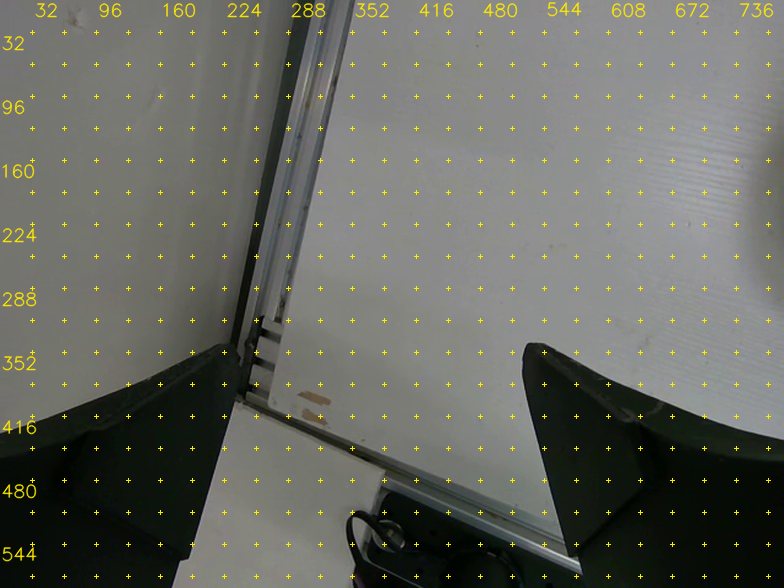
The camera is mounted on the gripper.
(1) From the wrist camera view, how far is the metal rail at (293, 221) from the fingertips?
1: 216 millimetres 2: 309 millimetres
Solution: 2
